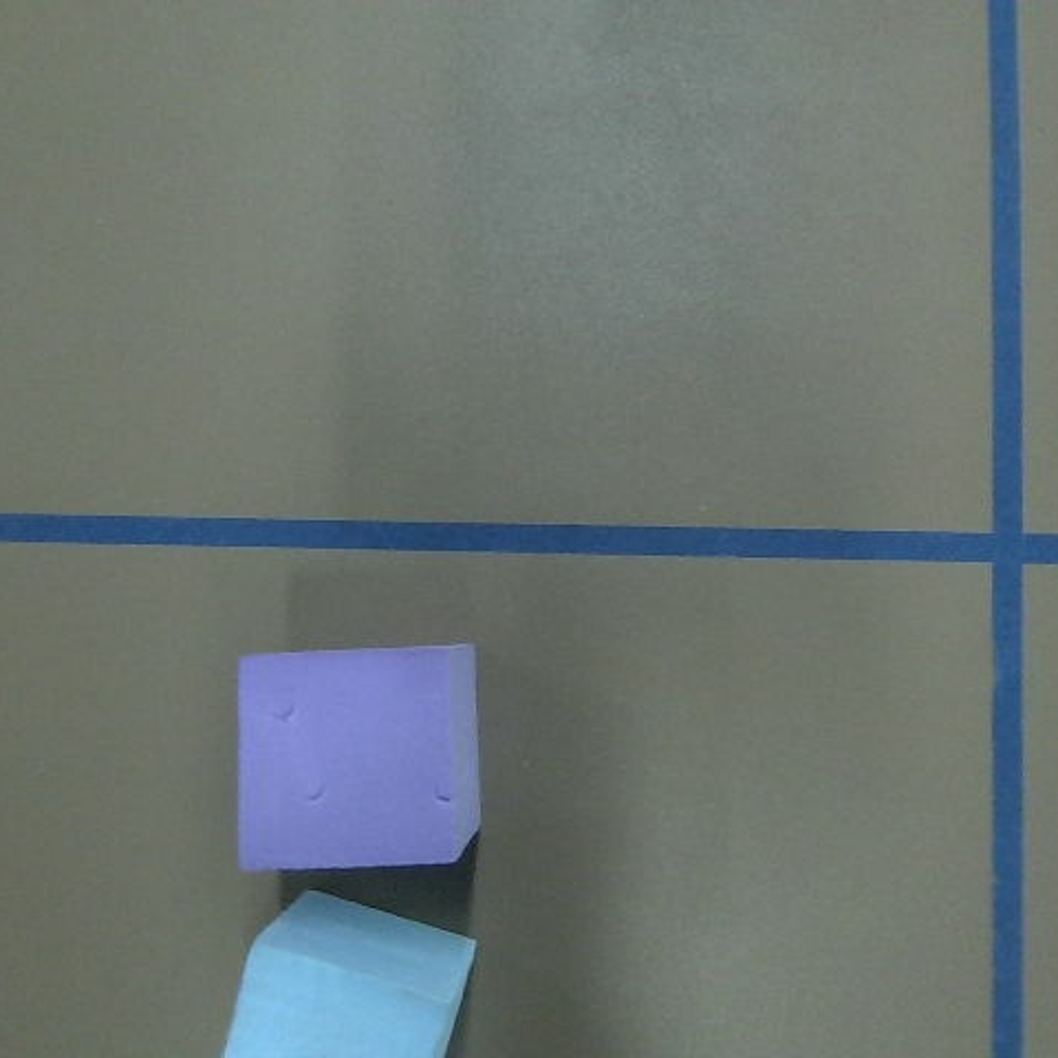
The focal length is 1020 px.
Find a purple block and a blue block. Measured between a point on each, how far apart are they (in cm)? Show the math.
Purple block: at (358, 739), depth ≈ 29.0 cm
Blue block: at (347, 979), depth ≈ 28.6 cm
Difference across the image ≈ 6.7 cm
Depth difference = 29.0 − 28.6 = 0.4 cm
Distance = √(difference across the image² + depth difference²) = √(6.7² + 0.4²) = 6.7 cm
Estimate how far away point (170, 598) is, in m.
0.358
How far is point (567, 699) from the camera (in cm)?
34.9
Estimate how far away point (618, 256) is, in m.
0.364
